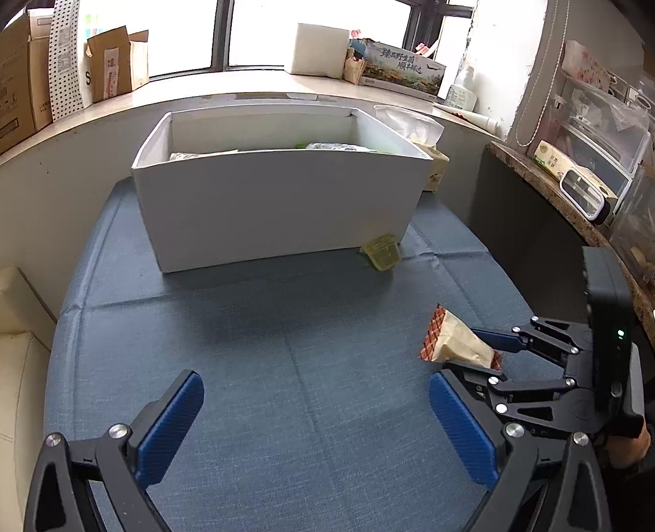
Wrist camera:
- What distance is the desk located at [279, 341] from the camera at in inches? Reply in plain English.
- It's 8.6 inches away.
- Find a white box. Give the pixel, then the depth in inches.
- [279, 216], 9.9 inches
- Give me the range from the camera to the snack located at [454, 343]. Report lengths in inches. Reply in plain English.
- It's roughly 7.9 inches from the lens.
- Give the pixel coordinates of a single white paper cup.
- The camera can't see the single white paper cup from here.
